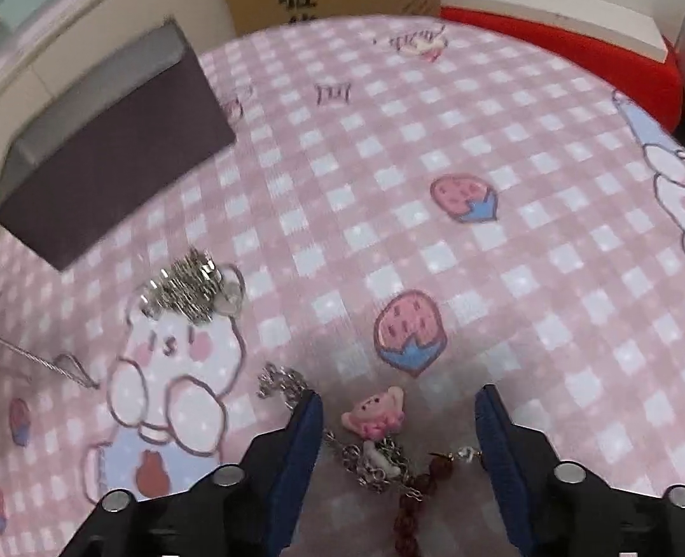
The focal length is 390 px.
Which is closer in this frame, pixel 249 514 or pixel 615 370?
pixel 249 514

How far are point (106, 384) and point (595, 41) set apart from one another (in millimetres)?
1247

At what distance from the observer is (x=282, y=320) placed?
6.20 inches

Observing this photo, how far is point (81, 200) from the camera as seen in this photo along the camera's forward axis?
0.18 m

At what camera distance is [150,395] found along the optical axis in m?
0.15

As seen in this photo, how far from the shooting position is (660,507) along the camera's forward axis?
0.05 meters

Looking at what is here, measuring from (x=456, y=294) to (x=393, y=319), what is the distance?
2.7cm

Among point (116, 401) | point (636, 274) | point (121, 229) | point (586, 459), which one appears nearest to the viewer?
point (586, 459)

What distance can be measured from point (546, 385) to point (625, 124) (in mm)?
167

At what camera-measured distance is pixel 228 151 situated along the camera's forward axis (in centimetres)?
21.6

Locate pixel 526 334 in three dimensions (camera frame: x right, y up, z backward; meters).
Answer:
(0.068, -0.020, -0.133)

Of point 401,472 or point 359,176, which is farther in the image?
point 359,176

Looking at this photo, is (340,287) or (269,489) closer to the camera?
(269,489)

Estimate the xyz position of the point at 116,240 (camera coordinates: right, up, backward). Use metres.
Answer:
(-0.134, 0.024, -0.205)

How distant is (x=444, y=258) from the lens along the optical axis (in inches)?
6.11

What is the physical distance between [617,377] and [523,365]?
39mm

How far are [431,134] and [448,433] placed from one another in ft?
0.47

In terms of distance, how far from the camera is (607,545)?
0.147ft

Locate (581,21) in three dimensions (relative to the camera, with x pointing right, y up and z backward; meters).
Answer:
(0.632, 0.750, -0.779)

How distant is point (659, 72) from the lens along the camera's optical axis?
0.72 m

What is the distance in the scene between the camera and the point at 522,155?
173 mm

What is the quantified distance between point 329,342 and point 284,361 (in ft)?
0.06

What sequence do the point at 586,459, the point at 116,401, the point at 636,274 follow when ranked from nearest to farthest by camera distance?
the point at 586,459
the point at 636,274
the point at 116,401
